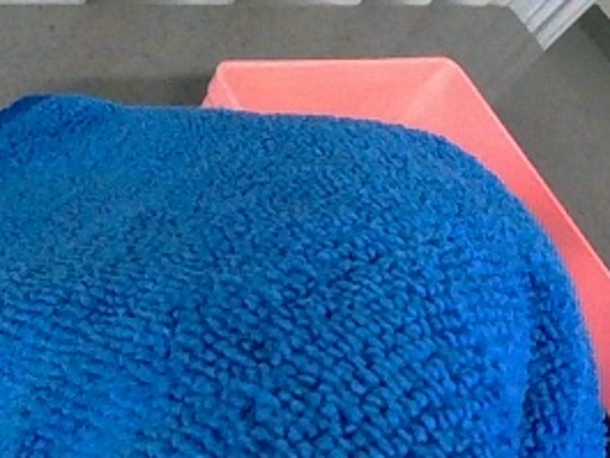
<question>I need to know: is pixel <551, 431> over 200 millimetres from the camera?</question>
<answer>nope</answer>
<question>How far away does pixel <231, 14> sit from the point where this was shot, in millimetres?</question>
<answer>778 millimetres</answer>
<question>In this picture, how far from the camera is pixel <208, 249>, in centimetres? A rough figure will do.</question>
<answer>10 centimetres</answer>
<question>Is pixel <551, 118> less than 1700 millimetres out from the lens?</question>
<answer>yep</answer>
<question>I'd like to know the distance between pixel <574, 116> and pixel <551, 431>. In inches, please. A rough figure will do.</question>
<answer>41 inches</answer>
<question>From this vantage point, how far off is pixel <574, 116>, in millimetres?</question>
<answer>1096 millimetres</answer>
